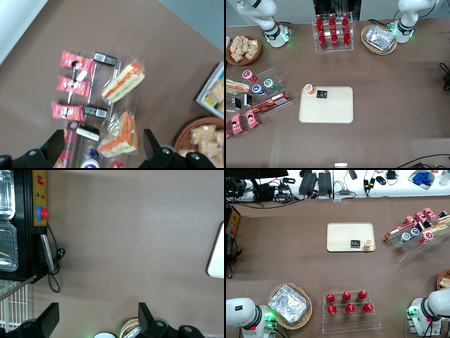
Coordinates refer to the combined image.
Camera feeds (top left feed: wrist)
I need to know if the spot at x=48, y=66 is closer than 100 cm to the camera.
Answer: yes
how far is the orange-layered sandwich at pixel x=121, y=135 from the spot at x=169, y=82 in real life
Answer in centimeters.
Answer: about 36.5 cm
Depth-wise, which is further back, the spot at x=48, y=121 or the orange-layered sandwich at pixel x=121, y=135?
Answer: the spot at x=48, y=121
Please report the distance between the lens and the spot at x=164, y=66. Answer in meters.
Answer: about 0.579 m
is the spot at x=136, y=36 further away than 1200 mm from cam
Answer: no
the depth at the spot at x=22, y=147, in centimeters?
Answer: about 55.3 cm
